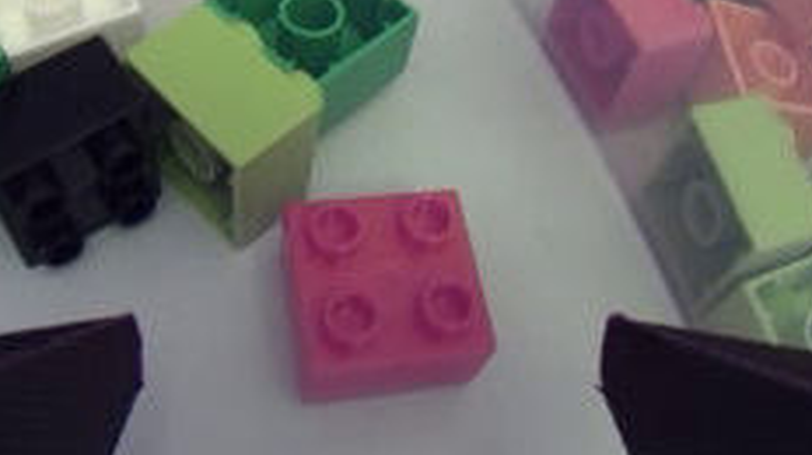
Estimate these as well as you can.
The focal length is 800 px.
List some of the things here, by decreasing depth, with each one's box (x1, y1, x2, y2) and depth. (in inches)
1. green toy brick: [126, 4, 322, 248], 5.1 in
2. pink toy brick: [284, 189, 497, 402], 5.1 in

